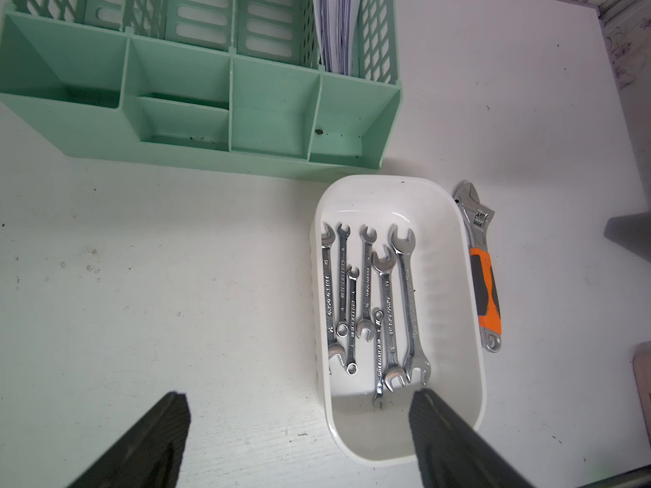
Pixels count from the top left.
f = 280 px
- hand lateral shift for the organizer located at column 183, row 83: 12 centimeters left
- the organizer located at column 183, row 83 distance from lens: 27 centimeters
- the small spanner located at column 369, row 237 lateral offset from jaws: 8 centimeters right
- gripper-frame up/down to the organizer located at column 183, row 83: 10 centimeters up
- fingertips to the wrench located at column 415, row 360: 27 centimeters
- jaw tip to the orange handle distance: 35 centimeters
